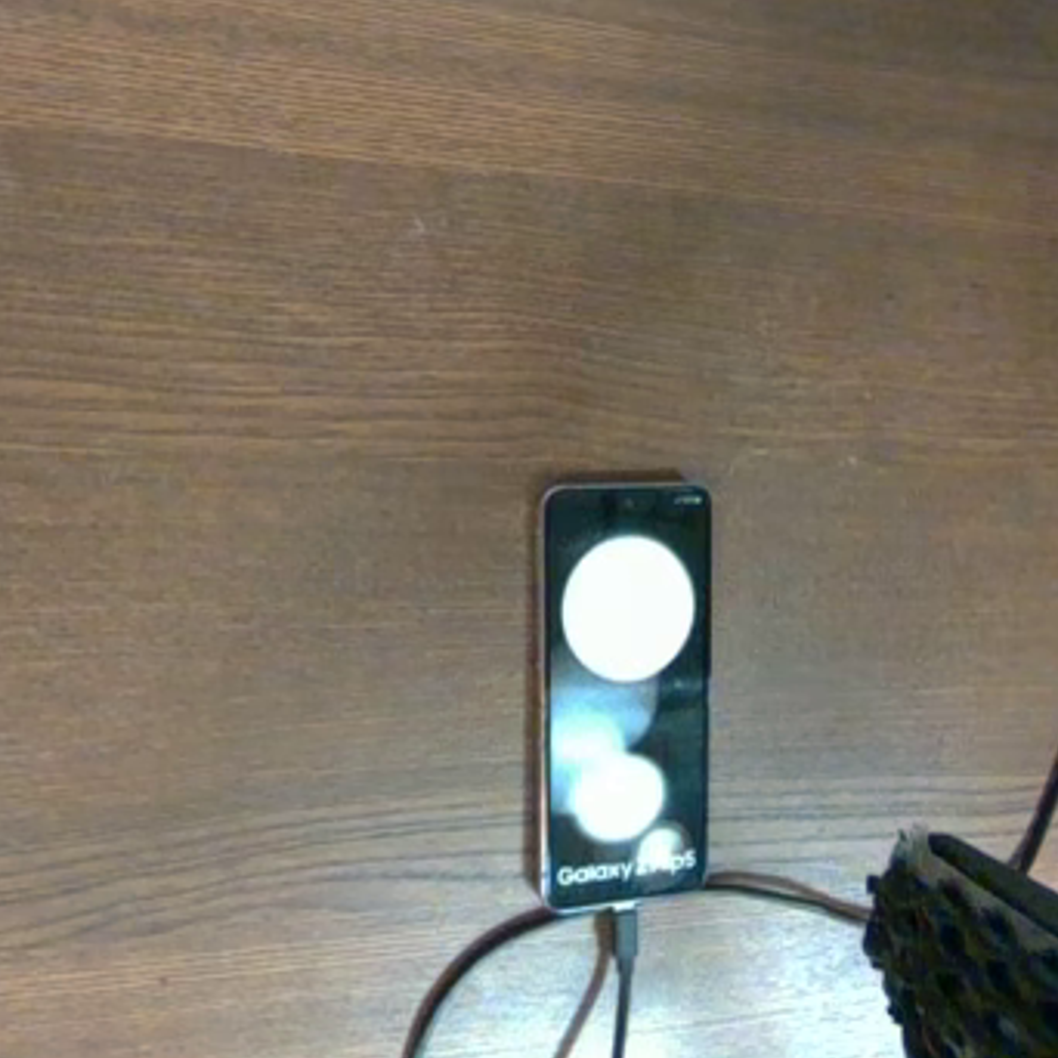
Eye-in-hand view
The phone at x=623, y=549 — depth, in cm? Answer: Depth: 38.2 cm.
